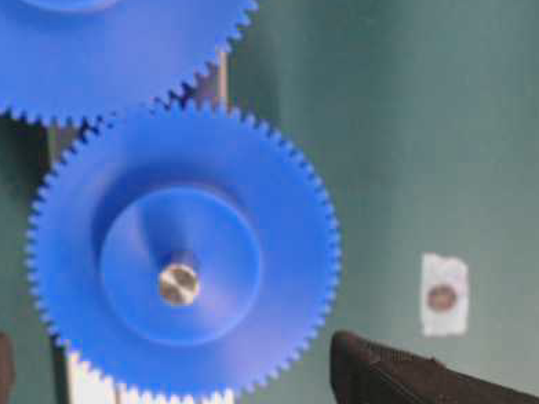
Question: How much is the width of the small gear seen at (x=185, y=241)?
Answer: 3.9 in.

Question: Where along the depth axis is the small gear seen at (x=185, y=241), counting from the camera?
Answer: 10.6 in.

